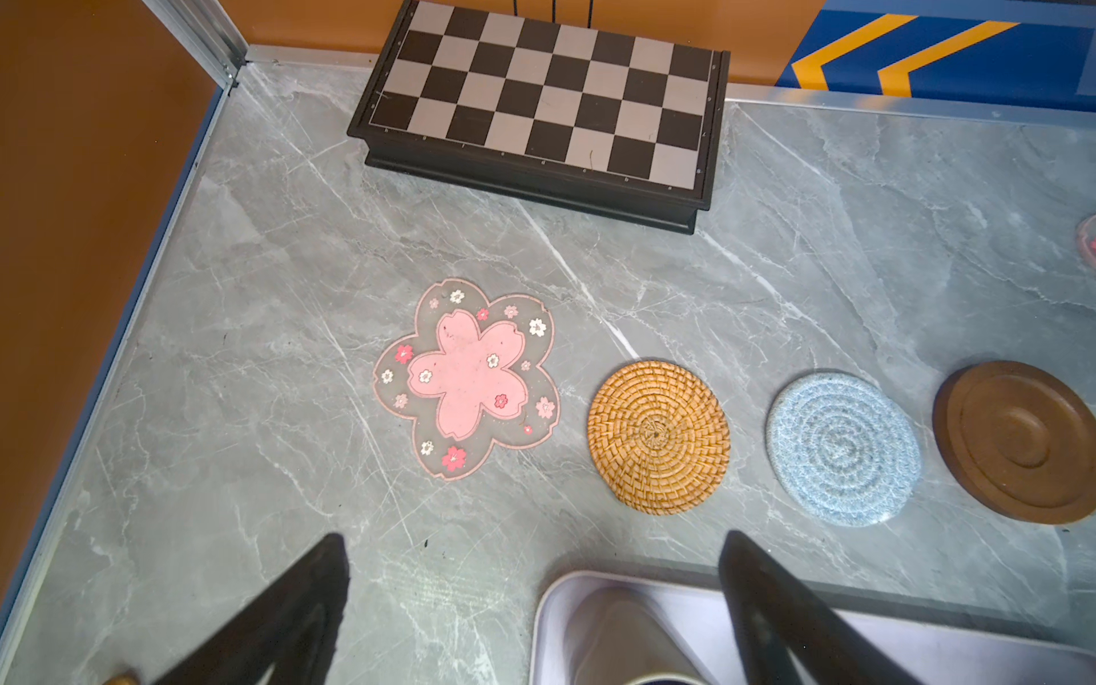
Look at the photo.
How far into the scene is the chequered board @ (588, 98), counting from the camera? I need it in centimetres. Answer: It's 34.0 cm away.
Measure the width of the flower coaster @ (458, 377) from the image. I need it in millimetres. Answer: Probably around 147 mm.
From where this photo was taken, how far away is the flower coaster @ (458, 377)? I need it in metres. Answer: Close to 0.315 m.
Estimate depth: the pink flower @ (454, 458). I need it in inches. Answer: Approximately 11.7 in.
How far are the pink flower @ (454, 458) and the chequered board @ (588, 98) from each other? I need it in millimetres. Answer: It's about 309 mm.
